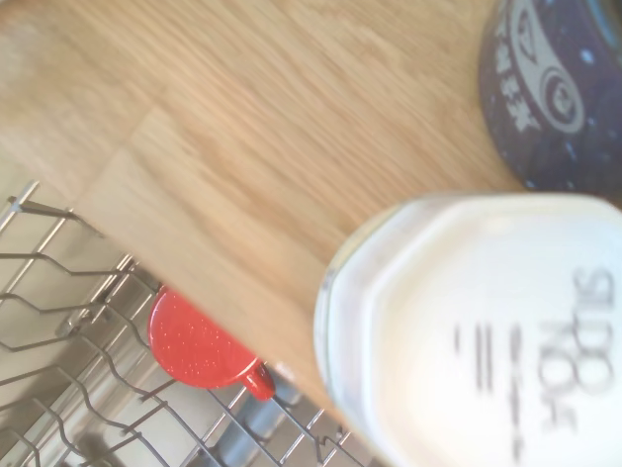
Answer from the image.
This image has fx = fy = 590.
- proximity winner pixel 249,424 vs pixel 509,25: pixel 509,25
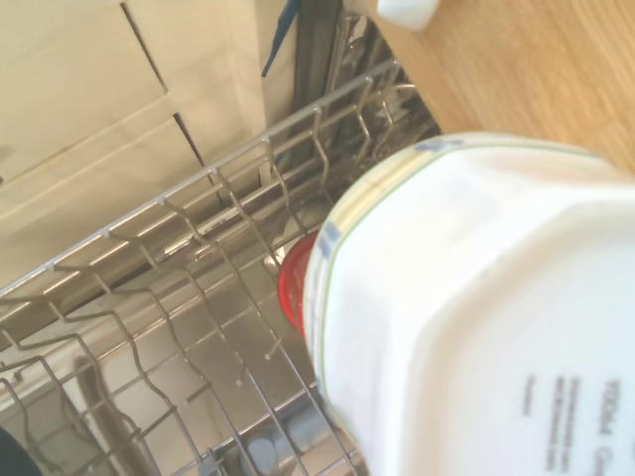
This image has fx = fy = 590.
- proximity winner pixel 263,323 vs pixel 587,20: pixel 587,20
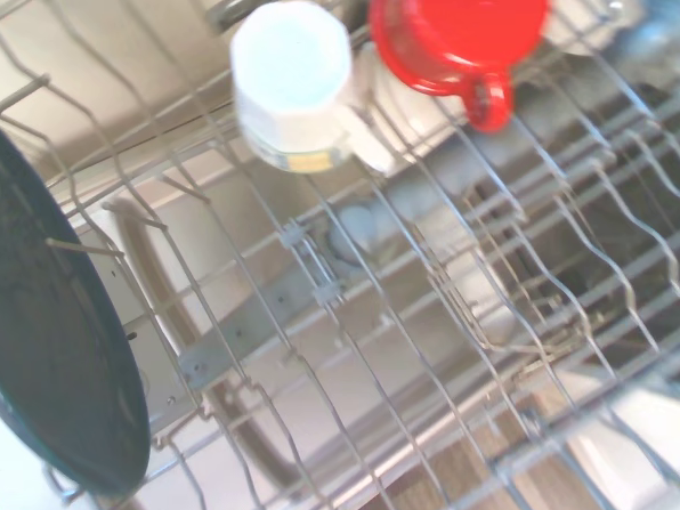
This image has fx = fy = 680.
- proximity winner pixel 169,394 vs pixel 664,46: pixel 664,46
